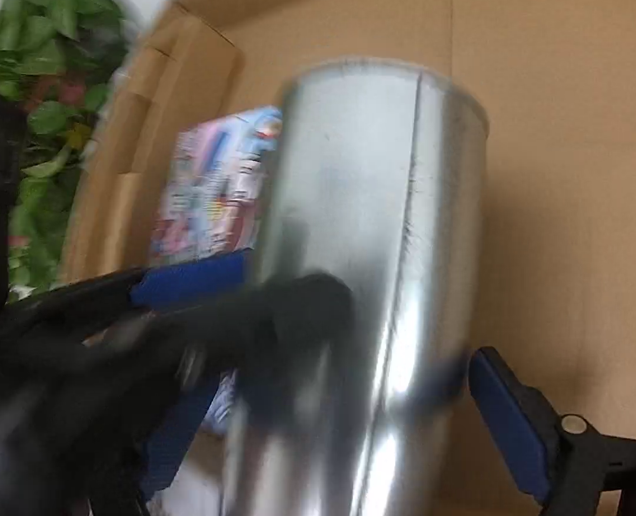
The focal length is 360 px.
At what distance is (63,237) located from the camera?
0.410 m

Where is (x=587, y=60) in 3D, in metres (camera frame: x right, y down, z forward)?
(0.120, -0.089, 0.112)

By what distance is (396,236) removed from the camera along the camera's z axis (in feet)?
0.278

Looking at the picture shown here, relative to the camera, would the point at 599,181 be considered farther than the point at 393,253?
Yes

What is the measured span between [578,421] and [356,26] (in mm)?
229

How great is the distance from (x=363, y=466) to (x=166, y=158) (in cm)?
22.4

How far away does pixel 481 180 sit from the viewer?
97mm

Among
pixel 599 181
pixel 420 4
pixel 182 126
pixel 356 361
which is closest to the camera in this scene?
pixel 356 361

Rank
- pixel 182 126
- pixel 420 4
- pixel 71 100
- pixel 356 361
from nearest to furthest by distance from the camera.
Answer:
pixel 356 361 → pixel 420 4 → pixel 182 126 → pixel 71 100

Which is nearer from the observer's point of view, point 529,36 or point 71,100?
point 529,36

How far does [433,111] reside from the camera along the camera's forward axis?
8.8cm

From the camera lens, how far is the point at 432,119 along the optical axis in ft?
0.288

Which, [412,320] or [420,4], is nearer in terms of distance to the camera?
[412,320]

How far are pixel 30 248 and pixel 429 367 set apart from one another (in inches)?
19.42

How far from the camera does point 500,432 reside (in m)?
0.078

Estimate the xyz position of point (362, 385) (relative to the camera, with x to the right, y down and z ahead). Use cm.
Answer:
(1.0, 3.0, 8.1)

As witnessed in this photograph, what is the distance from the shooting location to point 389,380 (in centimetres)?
8.1

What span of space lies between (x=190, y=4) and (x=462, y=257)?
342 millimetres

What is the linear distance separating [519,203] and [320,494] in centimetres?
12.4

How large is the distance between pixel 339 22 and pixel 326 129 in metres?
0.164

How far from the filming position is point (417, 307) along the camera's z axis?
0.274ft

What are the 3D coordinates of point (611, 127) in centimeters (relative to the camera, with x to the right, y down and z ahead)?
(12.0, -5.3, 10.5)

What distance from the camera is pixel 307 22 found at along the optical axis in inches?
8.67
